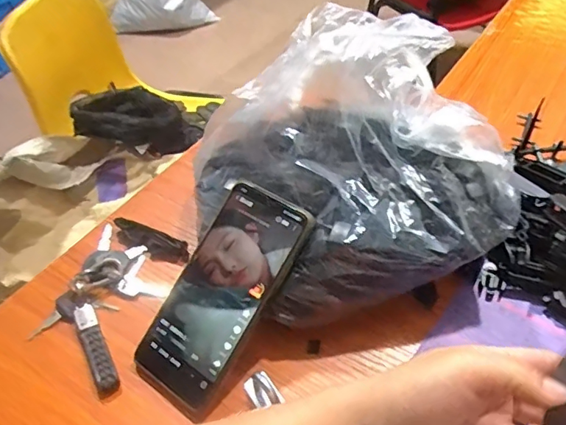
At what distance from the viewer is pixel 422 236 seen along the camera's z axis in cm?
38.3

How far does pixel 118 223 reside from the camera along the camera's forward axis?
0.503 meters

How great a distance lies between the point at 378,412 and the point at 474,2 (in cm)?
149.8

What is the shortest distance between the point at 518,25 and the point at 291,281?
0.614 metres

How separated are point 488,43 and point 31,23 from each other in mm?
776

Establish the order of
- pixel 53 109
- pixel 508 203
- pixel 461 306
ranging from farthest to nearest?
pixel 53 109
pixel 461 306
pixel 508 203

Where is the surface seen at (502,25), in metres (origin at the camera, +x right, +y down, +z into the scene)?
(0.331, -0.282, 0.770)

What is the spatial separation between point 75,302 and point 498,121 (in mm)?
495

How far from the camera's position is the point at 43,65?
1.020 metres

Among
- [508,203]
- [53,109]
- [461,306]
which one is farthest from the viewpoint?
[53,109]

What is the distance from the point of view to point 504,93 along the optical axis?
63.8cm

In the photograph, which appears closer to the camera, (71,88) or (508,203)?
(508,203)

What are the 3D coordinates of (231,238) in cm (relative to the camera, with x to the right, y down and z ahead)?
(-4.1, 2.0, 40.5)

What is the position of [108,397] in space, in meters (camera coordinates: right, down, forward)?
(-0.132, 0.140, 0.389)

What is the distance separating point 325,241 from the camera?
381 millimetres

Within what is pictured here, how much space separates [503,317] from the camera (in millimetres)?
418

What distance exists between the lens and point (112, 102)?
1000 mm

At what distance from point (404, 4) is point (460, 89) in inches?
42.28

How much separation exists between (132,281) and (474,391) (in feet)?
1.033

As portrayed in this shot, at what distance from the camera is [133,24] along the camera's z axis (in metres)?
2.019

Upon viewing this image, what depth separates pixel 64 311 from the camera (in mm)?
440

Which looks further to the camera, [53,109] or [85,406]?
[53,109]

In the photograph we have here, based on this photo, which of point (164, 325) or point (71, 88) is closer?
point (164, 325)
